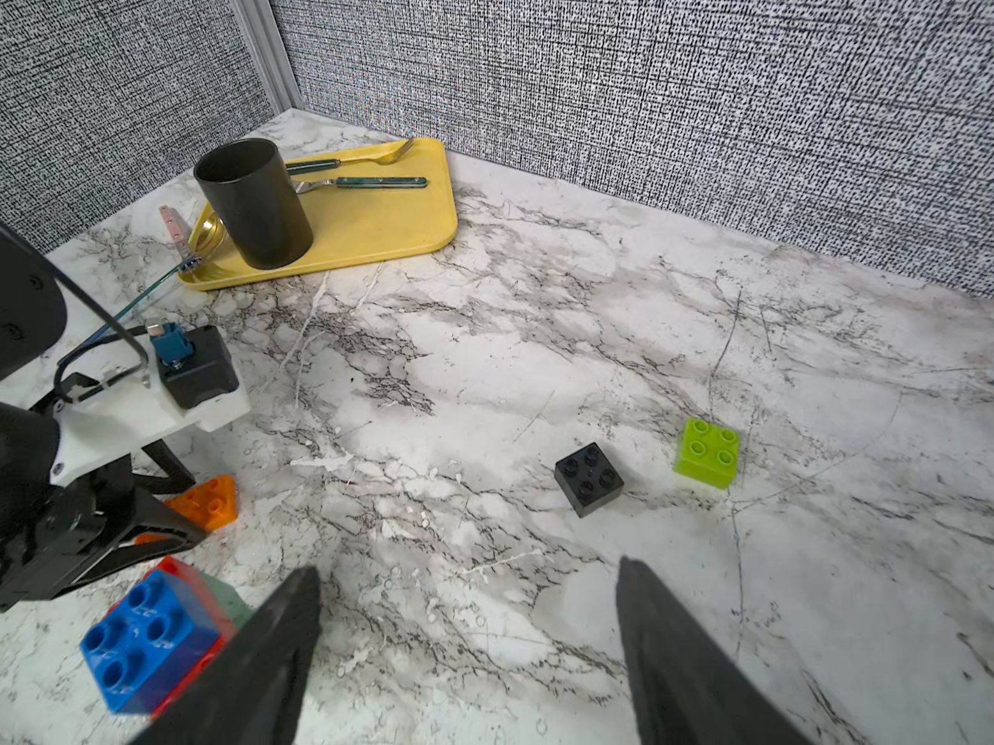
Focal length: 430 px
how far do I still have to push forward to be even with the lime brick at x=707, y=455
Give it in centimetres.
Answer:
Estimated 15.8 cm.
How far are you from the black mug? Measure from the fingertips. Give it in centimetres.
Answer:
About 41.5 cm straight-line.
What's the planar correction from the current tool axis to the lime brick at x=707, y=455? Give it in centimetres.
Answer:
Move the gripper 15.5 cm right and 9.3 cm down.
